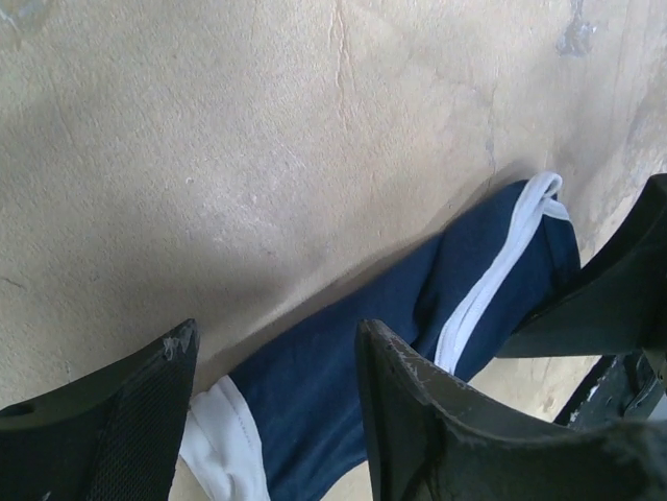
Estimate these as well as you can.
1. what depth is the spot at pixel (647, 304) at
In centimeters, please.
22.6cm
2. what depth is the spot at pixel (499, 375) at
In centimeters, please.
27.8cm
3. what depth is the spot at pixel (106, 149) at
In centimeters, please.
12.0cm
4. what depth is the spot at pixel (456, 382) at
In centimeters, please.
9.6cm
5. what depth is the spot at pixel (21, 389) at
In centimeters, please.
12.1cm
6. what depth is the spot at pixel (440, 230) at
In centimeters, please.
21.2cm
